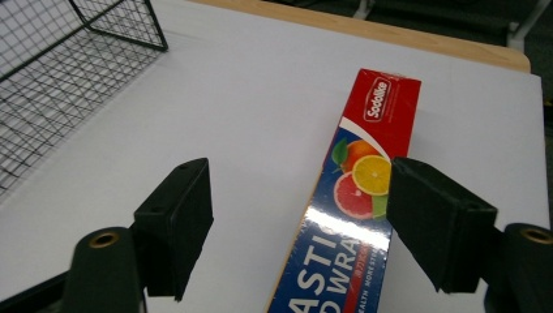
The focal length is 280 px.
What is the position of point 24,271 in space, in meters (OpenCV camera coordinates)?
(-0.195, 0.090, 0.219)

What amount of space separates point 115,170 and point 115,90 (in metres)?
0.118

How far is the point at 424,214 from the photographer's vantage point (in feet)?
0.260

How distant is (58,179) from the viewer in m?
0.264

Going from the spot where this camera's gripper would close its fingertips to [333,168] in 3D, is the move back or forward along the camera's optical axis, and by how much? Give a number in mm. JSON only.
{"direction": "forward", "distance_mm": 79}

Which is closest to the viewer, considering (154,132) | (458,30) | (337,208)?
(337,208)

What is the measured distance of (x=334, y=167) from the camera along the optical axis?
0.192 m

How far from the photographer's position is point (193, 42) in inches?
14.99

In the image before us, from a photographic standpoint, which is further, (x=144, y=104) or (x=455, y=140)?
(x=144, y=104)

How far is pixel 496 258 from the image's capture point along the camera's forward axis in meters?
0.065

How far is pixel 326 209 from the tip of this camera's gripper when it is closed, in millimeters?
72

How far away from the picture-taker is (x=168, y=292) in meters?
0.069

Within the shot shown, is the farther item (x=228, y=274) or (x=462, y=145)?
(x=462, y=145)

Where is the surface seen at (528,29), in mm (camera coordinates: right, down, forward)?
(1206, -606, 1347)

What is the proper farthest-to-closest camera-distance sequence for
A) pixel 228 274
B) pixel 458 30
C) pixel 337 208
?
pixel 458 30
pixel 228 274
pixel 337 208

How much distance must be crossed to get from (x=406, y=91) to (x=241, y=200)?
0.539 feet

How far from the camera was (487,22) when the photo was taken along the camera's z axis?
1552 millimetres

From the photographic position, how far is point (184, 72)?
13.56 inches

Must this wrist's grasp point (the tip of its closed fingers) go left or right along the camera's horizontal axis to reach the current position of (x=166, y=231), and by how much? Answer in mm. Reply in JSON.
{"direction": "left", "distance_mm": 34}

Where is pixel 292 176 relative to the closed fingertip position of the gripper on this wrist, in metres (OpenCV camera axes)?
(0.006, 0.012, 0.145)

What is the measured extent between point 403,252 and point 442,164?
9.5 centimetres

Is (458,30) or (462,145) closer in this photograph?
(462,145)

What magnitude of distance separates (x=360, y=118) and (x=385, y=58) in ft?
0.574

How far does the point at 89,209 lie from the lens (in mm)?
245

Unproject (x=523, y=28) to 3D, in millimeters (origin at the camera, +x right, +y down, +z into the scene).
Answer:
(1186, -615, 1352)

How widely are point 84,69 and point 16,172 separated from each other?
153mm

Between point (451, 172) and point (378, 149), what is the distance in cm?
10.6
